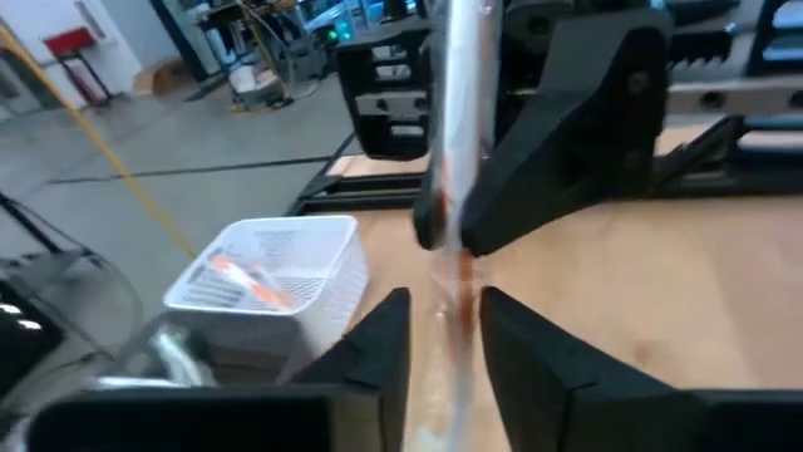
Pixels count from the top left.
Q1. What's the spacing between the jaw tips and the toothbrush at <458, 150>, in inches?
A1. 1.6 in

